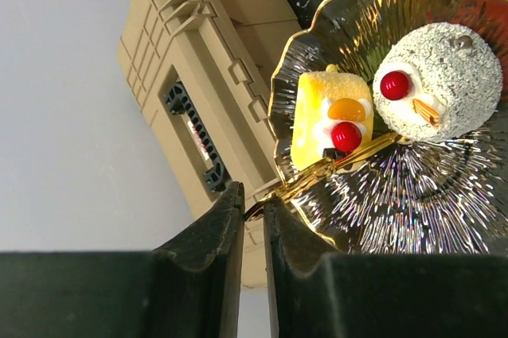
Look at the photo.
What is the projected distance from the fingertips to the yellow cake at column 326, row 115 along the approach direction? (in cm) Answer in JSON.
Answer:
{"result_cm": 4.4}
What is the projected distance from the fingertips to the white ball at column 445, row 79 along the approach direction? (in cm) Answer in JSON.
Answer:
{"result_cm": 3.9}
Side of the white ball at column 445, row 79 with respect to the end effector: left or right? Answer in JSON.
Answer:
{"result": "right"}
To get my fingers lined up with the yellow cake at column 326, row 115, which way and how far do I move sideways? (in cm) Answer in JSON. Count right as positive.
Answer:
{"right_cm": 3.6}
